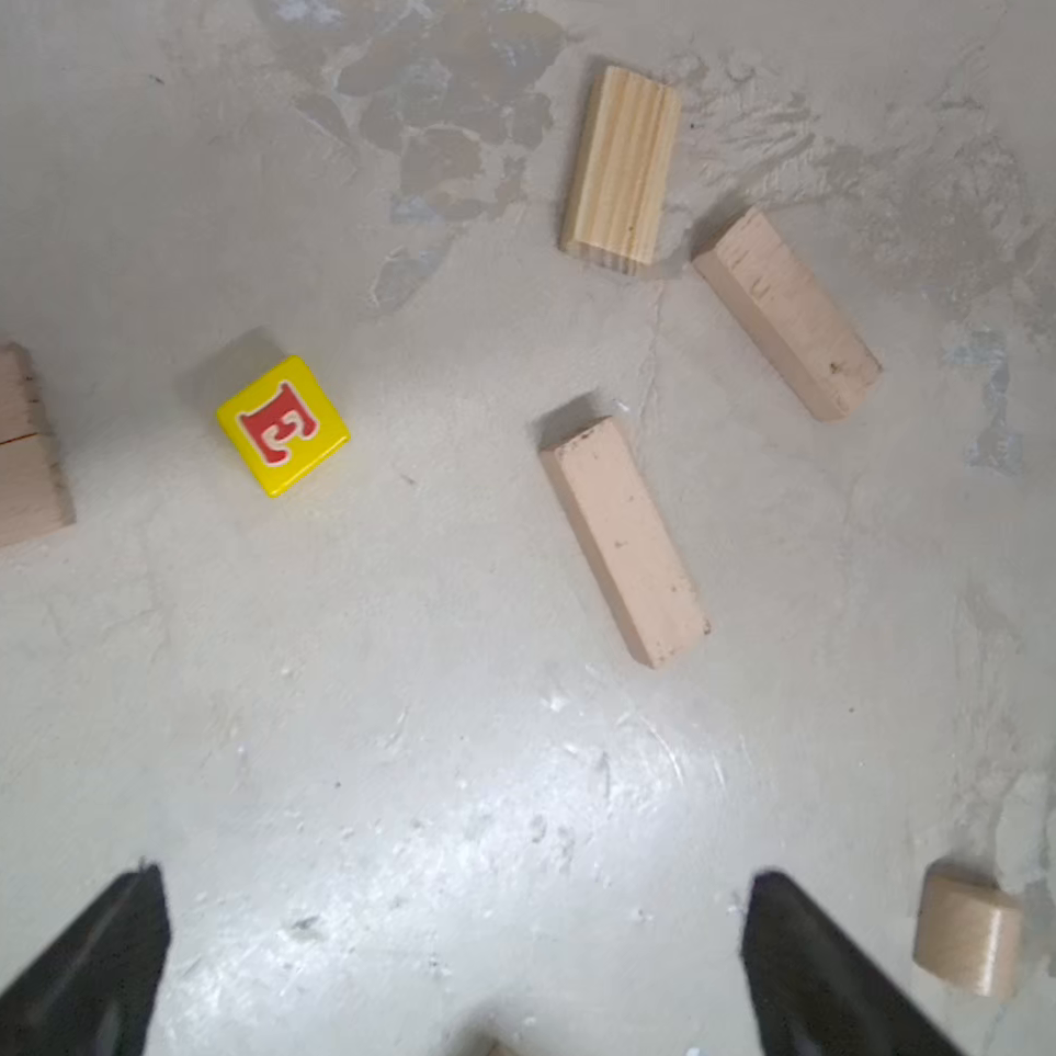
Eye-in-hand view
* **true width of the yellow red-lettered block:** 3.0 centimetres
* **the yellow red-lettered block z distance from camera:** 21.2 centimetres
